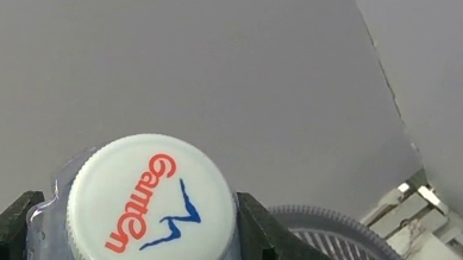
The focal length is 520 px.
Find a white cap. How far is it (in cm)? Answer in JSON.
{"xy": [150, 219], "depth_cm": 10.9}
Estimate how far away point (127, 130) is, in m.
0.41
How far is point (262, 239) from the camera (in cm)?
10.6
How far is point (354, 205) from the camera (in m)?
0.58
